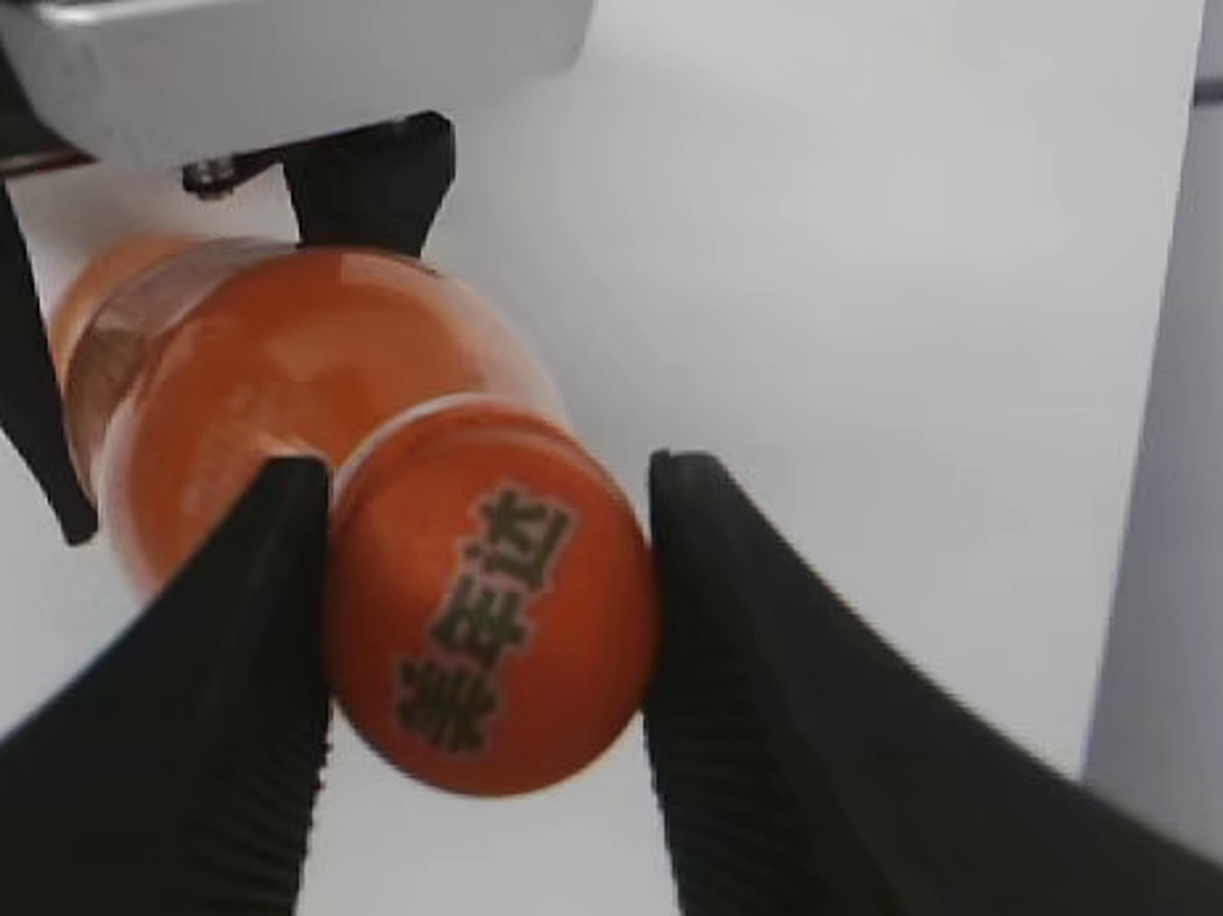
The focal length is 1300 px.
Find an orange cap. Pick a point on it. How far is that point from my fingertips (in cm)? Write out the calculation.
Where the fingertips would meet: at (494, 563), depth: about 12.1 cm
Orange cap: at (491, 596), depth: about 10.5 cm
Ahead = object depth - fingertip depth = 10.5 - 12.1 = -1.6 cm
Right of the fingertips: about 0.0 cm
Down from the fingertips: about -0.1 cm
Distance = sqrt(ahead^2 + right^2 + down^2) = sqrt((-1.6)^2 + 0.0^2 + (-0.1)^2) = 1.6 cm
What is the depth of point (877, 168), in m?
0.39
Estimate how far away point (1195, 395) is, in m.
0.51
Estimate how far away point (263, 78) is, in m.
0.15
